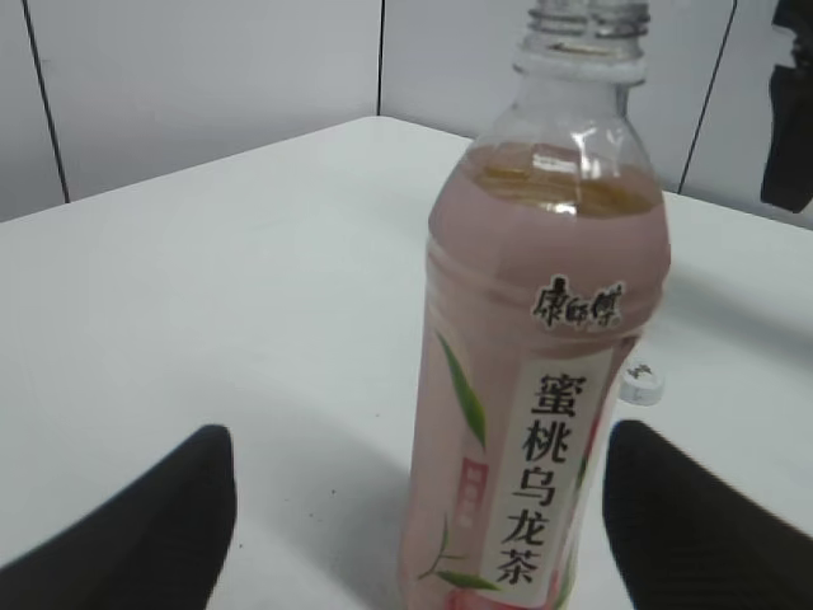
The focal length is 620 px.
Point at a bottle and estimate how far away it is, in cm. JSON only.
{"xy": [421, 507], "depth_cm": 19.8}
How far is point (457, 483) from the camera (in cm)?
17.7
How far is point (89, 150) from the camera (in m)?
0.64
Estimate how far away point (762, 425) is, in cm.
34.7
